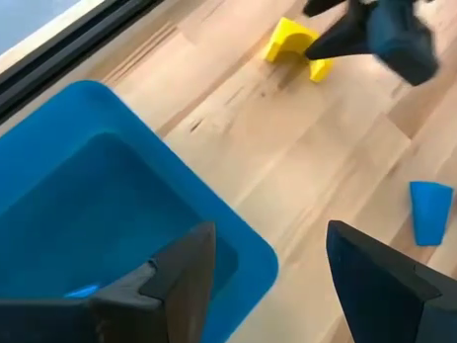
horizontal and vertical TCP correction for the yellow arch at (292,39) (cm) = 3 right, 8 up
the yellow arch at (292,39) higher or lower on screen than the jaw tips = higher
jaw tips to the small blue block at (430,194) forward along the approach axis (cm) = 19
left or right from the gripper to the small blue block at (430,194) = right
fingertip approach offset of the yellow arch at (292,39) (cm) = 24
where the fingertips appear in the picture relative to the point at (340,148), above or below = below
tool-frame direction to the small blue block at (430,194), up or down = down
